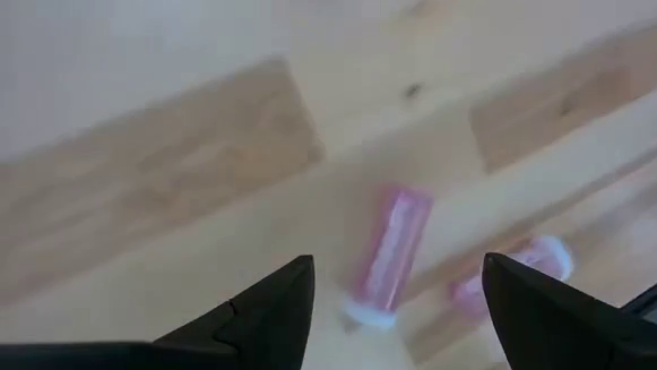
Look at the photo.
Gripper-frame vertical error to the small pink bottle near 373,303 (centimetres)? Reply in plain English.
The up/down offset of the small pink bottle near 373,303 from the tool axis, in the end effector's frame, is 5.5 centimetres down.
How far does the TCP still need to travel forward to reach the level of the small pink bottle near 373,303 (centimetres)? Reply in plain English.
Only counting the approach direction, the small pink bottle near 373,303 is forward of the fingertip plane by 6.3 centimetres.
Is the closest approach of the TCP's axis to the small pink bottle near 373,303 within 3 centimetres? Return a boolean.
False
